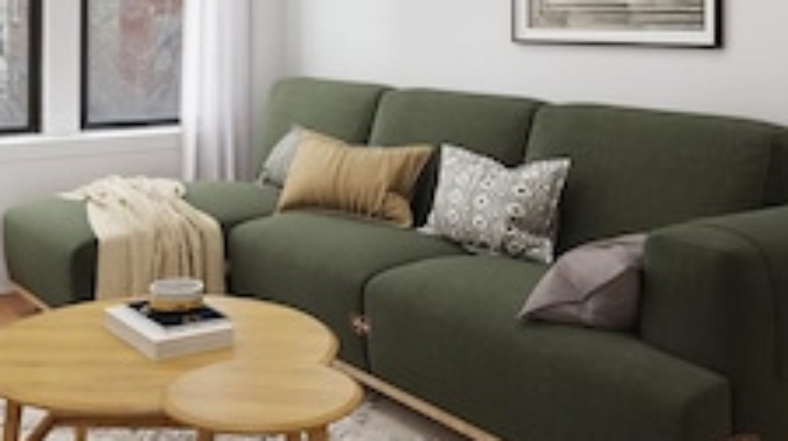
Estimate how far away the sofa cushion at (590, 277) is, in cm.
285.7
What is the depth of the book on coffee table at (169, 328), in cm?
274.6
